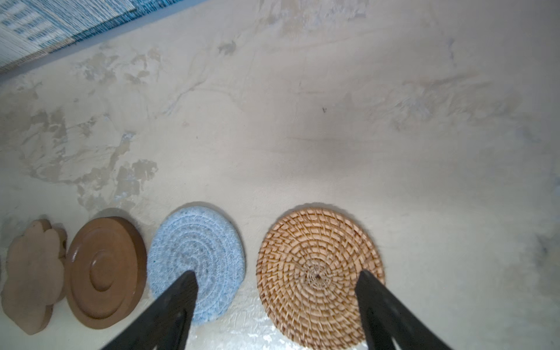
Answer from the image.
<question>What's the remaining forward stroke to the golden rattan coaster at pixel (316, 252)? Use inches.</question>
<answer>Approximately 2.4 in.</answer>
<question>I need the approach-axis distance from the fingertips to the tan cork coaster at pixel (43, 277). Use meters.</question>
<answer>0.105 m in the pointing direction.</answer>
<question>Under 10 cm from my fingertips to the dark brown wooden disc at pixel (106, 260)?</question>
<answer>No.</answer>
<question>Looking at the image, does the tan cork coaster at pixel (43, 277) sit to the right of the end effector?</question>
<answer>No.</answer>
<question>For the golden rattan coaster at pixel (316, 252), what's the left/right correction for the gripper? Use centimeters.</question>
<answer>3.5 cm to the right or so.</answer>
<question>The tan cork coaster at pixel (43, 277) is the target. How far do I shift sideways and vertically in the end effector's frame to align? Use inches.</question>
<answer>To center the tan cork coaster at pixel (43, 277) on the tool axis, the gripper moves 11.4 in to the left and 5.2 in down.</answer>
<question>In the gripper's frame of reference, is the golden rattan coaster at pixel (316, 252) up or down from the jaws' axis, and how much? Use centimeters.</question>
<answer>In the gripper frame, the vertical correction needed to align with the golden rattan coaster at pixel (316, 252) is 4.6 cm down.</answer>
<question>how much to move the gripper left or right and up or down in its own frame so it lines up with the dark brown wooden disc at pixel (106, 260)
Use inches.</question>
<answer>Move the gripper 7.6 in to the left and 3.8 in down.</answer>
